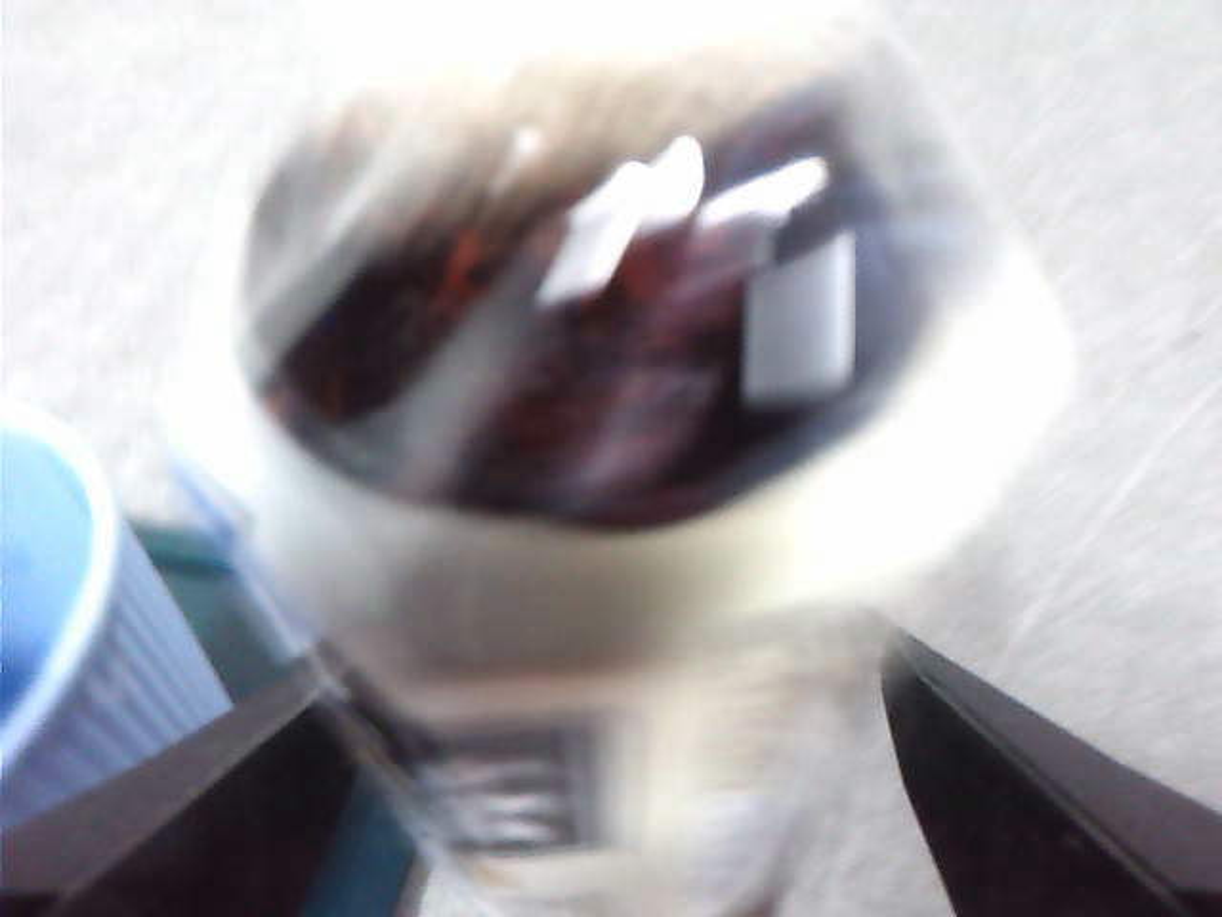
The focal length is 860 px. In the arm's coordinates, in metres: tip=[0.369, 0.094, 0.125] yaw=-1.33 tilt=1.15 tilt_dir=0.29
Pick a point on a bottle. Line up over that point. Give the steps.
Bottle: pixel (632, 381)
Where the gripper would land: (671, 892)
Offset right in the image ≈ -0.006 m
Offset up in the image ≈ 0.156 m
Image right, in the arm's axes = (cos(yaw), sin(yaw)) = (cos(-1.33), sin(-1.33)) = (0.238, -0.971)
Image up, in the arm's axes = (-sin(yaw), cos(yaw)) = (0.971, 0.238)
Move = offset right * image right + offset up * image up = -0.006 * (0.238, -0.971) + 0.156 * (0.971, 0.238) = (0.150, 0.043) m
Goal = tip + move = (0.369, 0.094) + (0.150, 0.043) = (0.519, 0.137) m
Length of the move = sqrt(0.150^2 + 0.043^2) = 0.156 m
Lined up before moving (within 0.02 m)? 0.156 >= 0.02, so no
